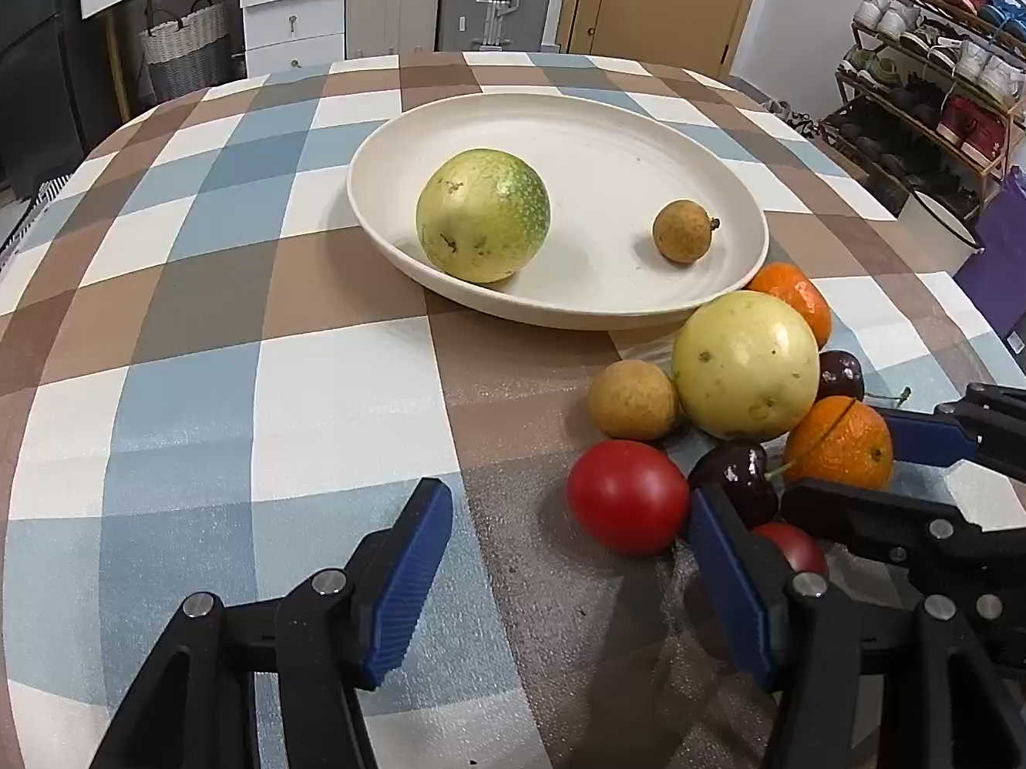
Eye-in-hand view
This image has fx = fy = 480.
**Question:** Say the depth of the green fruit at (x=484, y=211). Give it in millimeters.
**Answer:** 151

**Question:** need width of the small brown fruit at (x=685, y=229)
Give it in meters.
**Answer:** 0.027

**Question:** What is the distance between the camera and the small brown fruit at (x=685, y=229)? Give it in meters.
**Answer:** 0.199

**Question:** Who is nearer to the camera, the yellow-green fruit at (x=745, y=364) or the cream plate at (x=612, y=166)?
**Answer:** yellow-green fruit

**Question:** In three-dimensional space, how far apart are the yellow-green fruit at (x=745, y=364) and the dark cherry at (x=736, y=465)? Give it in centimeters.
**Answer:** 2.9

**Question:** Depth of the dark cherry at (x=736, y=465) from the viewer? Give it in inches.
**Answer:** 5.0

